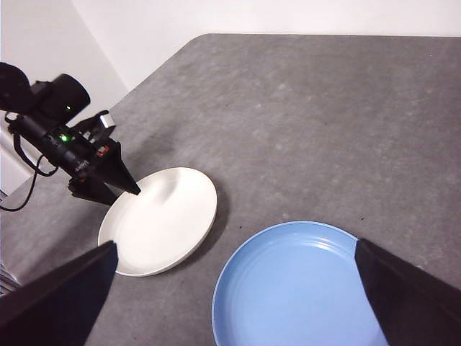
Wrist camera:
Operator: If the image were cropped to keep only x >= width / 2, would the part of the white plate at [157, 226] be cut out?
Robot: yes
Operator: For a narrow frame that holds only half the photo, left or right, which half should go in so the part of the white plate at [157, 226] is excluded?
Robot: right
